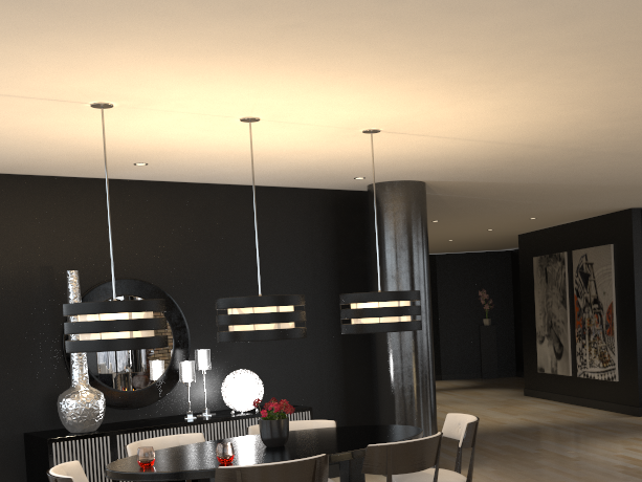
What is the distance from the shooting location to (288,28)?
398cm

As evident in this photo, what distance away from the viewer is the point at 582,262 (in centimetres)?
1319

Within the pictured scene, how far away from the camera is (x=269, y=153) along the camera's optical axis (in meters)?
6.88

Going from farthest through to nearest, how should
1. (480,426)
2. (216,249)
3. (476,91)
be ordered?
1. (480,426)
2. (216,249)
3. (476,91)

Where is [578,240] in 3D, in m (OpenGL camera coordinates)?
(3.76, 0.02, -13.39)

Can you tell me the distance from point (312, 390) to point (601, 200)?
4.56 metres

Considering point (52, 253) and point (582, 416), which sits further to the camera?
point (582, 416)

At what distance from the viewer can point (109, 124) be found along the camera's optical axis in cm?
569

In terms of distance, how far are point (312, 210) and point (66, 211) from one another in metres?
2.30

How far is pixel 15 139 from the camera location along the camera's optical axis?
6.05 meters

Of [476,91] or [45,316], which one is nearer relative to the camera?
[476,91]

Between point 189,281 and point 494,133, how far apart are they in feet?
9.84

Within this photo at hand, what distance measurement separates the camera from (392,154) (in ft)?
23.4

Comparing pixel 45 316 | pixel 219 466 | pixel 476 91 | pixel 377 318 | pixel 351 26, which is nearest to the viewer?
pixel 351 26

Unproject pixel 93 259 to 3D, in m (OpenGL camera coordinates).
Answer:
(-1.81, -0.16, -7.57)

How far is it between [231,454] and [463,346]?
50.0 ft

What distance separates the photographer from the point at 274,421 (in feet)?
18.0

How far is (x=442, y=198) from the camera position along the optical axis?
10.1m

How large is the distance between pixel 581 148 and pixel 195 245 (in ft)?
10.9

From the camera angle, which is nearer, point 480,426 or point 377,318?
point 377,318

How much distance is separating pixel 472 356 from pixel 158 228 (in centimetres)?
1293

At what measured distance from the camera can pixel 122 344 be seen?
15.9 feet

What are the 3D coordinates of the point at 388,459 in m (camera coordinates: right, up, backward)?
(0.38, -1.23, -5.11)
